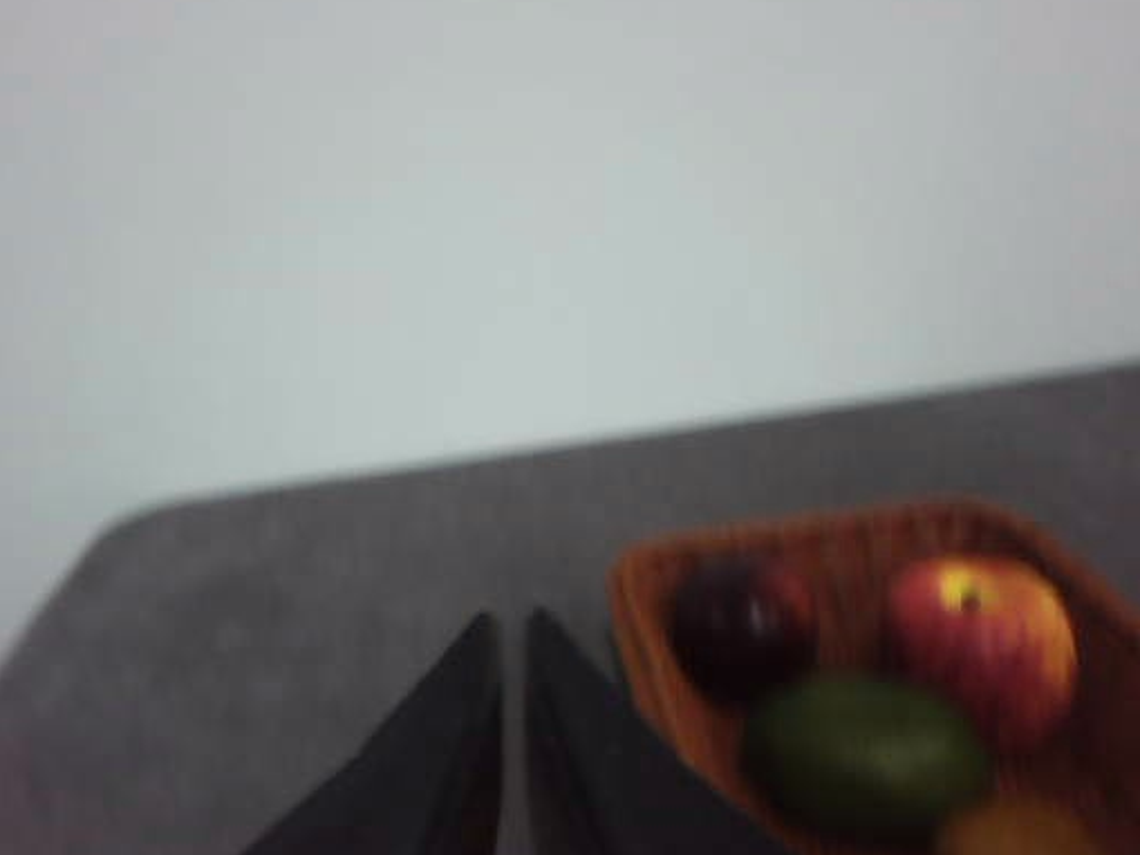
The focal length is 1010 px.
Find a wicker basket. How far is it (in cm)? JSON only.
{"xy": [1127, 764], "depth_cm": 36.6}
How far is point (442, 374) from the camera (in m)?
0.750
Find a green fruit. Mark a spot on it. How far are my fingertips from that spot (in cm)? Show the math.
Where the fingertips would meet: pixel (522, 641), depth ≈ 12.3 cm
Green fruit: pixel (863, 755), depth ≈ 34.5 cm
Forward = object depth - fingertip depth = 34.5 - 12.3 = 22.2 cm
Right of the fingertips ≈ 11.7 cm
Down from the fingertips ≈ 9.1 cm
Straight-line distance = √(forward² + right² + down²) = √(22.2² + 11.7² + 9.1²) = 26.7 cm
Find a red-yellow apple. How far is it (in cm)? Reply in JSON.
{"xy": [977, 625], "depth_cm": 37.4}
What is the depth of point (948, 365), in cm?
78.5
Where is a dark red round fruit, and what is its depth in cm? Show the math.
Pixel: (744, 618)
Edges: (670, 628), (814, 628)
Apparent size = 814 - 670 = 144 px
True size ≈ 6.0 cm
Depth = focal length × true size / apparent size = 1010 × 6.0 / 144 = 42.1 cm
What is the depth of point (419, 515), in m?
0.701
